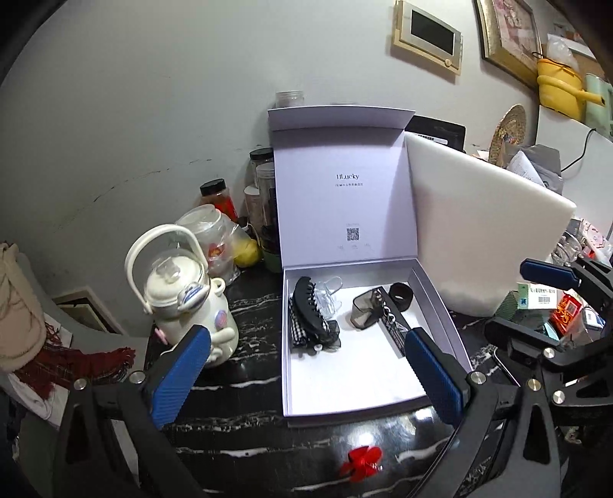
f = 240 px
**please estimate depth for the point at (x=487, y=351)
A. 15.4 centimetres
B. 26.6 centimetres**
B. 26.6 centimetres

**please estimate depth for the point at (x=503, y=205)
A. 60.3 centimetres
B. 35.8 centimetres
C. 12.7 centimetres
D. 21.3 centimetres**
D. 21.3 centimetres

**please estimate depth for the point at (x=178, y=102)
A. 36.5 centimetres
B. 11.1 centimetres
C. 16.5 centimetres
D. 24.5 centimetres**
A. 36.5 centimetres

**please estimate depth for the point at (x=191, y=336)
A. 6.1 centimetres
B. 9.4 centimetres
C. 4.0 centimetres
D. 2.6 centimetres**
B. 9.4 centimetres

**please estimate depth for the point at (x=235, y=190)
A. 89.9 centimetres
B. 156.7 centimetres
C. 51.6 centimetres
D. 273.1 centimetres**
C. 51.6 centimetres

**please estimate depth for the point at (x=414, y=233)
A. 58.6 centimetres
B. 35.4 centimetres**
B. 35.4 centimetres

